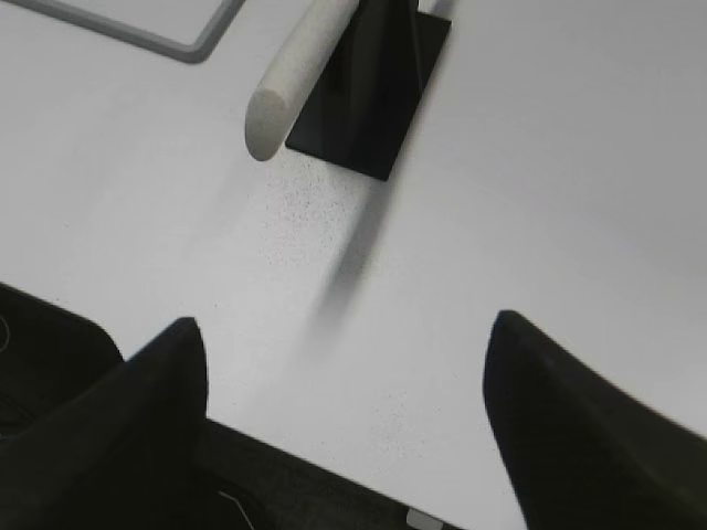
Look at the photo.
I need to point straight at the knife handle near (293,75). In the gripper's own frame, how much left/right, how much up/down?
Move 2.1 cm to the left and 4.4 cm up.
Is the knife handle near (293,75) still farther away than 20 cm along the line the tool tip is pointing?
Nope
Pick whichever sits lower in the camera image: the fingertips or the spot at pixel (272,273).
The fingertips are lower in the camera image.
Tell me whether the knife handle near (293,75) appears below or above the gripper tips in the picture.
The knife handle near (293,75) appears above the gripper tips in the picture.
